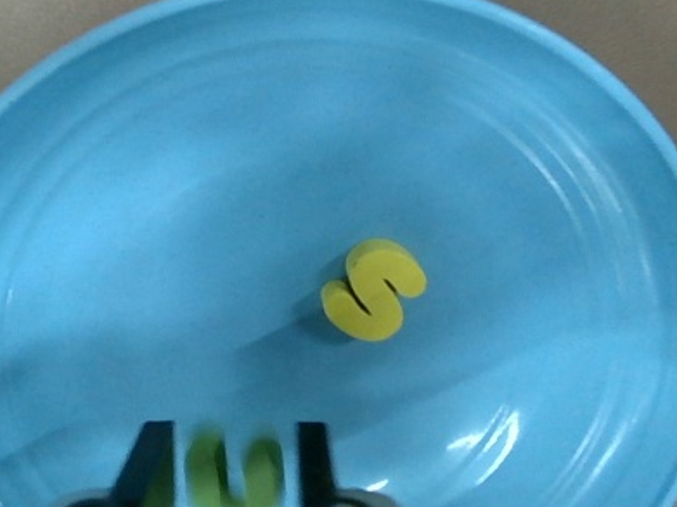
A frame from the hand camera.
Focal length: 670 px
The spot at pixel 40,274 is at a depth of 0.157 metres.
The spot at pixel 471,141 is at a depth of 0.159 metres.
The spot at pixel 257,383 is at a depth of 0.178 metres.
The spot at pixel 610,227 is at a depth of 0.167 metres.
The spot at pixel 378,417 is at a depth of 0.187 metres.
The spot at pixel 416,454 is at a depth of 0.193 metres.
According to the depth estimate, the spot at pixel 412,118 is 0.156 metres from the camera.
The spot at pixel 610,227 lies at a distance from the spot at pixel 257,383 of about 0.096 metres.
